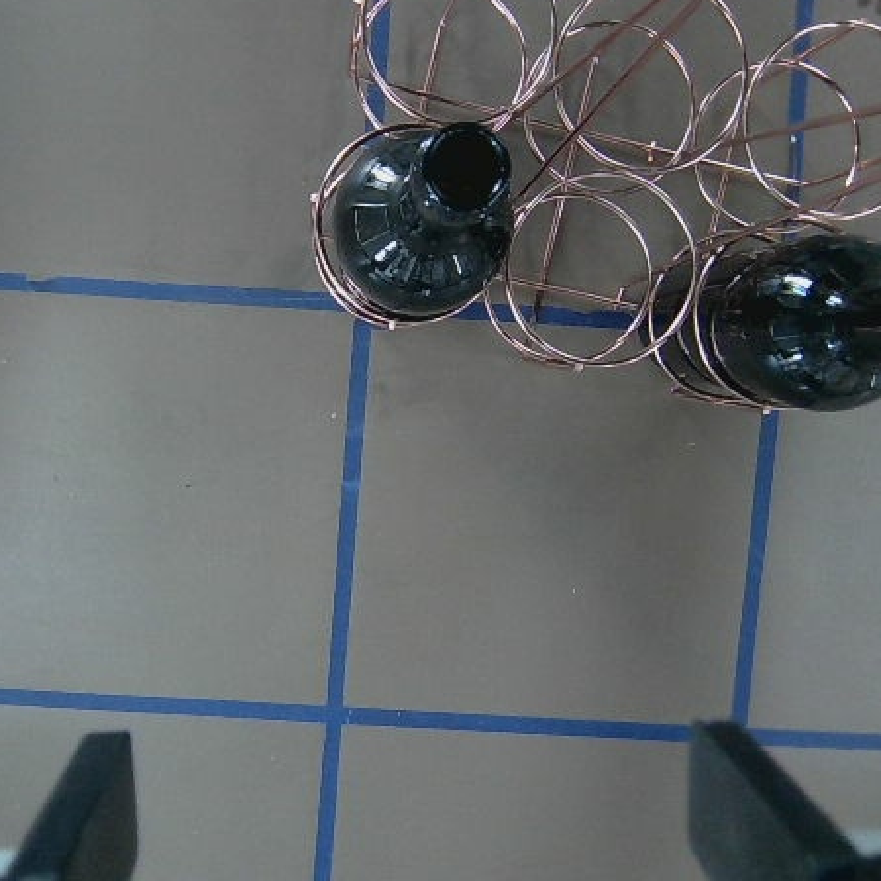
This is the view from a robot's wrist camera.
Question: how do i move the hand so it points straight at the bottle located at <422, 208>, left/right and up/down
Measure in mm.
Answer: 13 millimetres right / 108 millimetres up

Question: Estimate the distance from the camera to the bottle located at <422, 208>. Measure in mm.
Answer: approx. 267 millimetres

